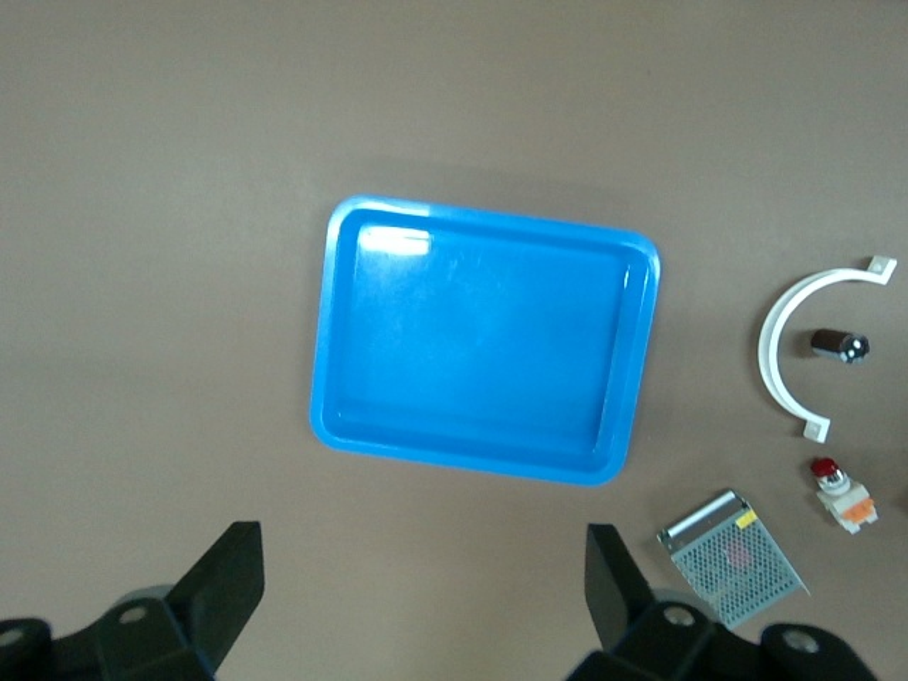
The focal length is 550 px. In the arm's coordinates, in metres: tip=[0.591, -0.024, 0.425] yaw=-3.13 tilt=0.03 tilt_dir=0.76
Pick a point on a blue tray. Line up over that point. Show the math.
Blue tray: at (480, 344)
Going straight down, the gripper lands at: (459, 360)
Gap right in the picture ≈ 0.022 m
Gap up in the picture ≈ 0.018 m
Picture right, in the arm's axes = (cos(yaw), sin(yaw)) = (cos(-3.13), sin(-3.13)) = (-1.000, -0.012)
Picture up, in the arm's axes = (-sin(yaw), cos(yaw)) = (0.012, -1.000)
Move = gap right * picture right + gap up * picture up = 0.022 * (-1.000, -0.012) + 0.018 * (0.012, -1.000) = (-0.022, -0.018) m
New position = tip + move = (0.591, -0.024) + (-0.022, -0.018) = (0.569, -0.042) m
Length of the move = sqrt((-0.022)^2 + (-0.018)^2) = 0.028 m
Lined up to begin with (within 0.02 m)? 0.028 >= 0.02, so no
